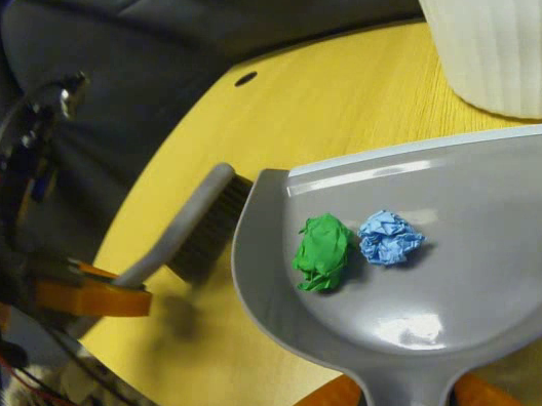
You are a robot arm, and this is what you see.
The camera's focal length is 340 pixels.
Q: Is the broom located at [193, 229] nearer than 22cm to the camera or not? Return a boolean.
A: false
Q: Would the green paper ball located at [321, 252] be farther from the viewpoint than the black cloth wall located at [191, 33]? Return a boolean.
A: false
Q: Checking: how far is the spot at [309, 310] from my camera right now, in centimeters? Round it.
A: 18cm or so.
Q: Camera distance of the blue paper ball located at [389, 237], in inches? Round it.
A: It's 7in away.
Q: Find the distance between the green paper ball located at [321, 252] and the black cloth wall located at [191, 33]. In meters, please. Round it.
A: The distance is about 0.74m.
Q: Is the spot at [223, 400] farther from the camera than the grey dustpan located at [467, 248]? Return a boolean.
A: true
